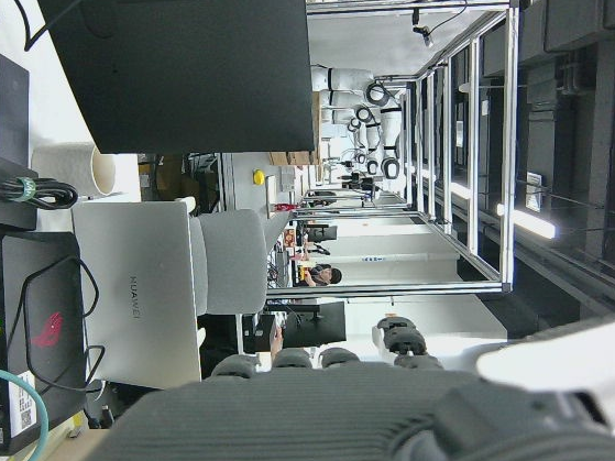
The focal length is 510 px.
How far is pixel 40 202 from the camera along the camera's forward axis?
67.2cm

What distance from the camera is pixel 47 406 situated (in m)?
0.687

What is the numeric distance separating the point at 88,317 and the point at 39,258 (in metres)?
0.176

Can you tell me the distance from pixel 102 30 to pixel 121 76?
0.061 metres

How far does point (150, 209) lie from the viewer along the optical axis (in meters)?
0.773

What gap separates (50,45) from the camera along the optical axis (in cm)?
75.5

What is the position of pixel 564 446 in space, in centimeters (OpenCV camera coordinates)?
(3.4, 2.9, 6.7)

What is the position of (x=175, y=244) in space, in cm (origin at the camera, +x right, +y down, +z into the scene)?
(-20.3, 2.2, 78.4)

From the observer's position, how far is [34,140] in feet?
2.375

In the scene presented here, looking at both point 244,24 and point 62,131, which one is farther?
point 62,131

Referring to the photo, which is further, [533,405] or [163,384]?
[163,384]

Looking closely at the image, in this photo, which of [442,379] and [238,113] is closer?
[442,379]

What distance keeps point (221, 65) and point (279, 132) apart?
0.396ft

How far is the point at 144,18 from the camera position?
0.622 meters

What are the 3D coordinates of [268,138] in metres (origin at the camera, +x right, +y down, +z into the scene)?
(-0.055, -0.132, 0.731)

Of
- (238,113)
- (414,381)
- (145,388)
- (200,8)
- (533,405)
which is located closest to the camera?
(533,405)

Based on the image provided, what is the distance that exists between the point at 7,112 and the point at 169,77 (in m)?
0.213

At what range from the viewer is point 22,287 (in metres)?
0.648

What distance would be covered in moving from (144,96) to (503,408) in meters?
0.697

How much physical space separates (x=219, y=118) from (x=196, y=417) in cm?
64.9

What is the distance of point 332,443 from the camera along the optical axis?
0.085 meters

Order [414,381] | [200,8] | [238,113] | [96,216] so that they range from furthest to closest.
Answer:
[96,216] > [238,113] > [200,8] > [414,381]

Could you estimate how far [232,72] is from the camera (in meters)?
0.660
